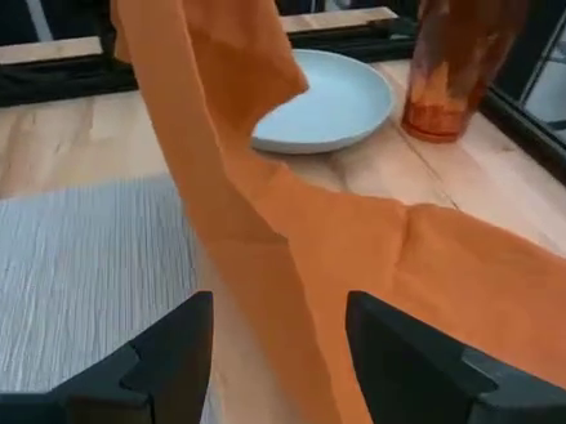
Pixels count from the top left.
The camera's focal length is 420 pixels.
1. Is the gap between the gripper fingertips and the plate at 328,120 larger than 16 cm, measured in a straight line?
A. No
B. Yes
B. Yes
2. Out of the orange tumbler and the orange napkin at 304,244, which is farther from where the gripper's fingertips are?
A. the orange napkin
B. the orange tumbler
B. the orange tumbler
